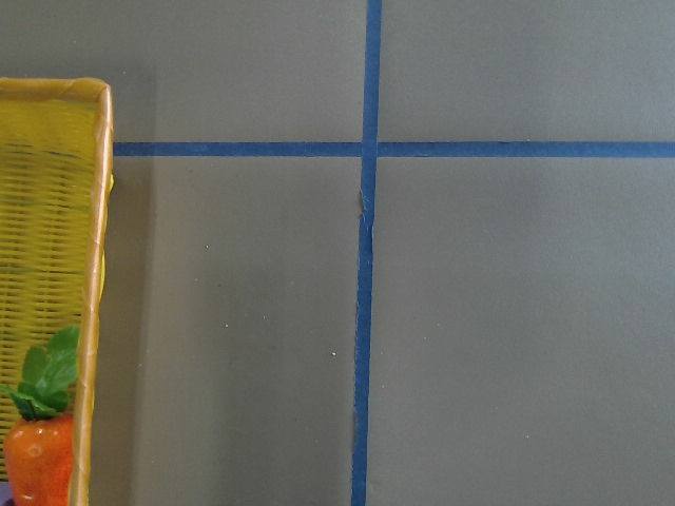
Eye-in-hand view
Relative to the camera, the spot at pixel column 270, row 21 sits at a depth of 35 centimetres.
The distance of the spot at pixel column 419, row 432 from the spot at pixel column 455, row 412 is about 3 centimetres.
distance from the spot at pixel column 482, row 290 to the spot at pixel column 85, row 90 is roughly 28 centimetres
Looking at the spot at pixel column 46, row 300 and the spot at pixel column 85, row 90, the one further back is the spot at pixel column 46, row 300.
The spot at pixel column 482, row 290 lies at roughly 33 centimetres from the camera.
The distance between the lens and the spot at pixel column 330, row 212 is 34 centimetres.
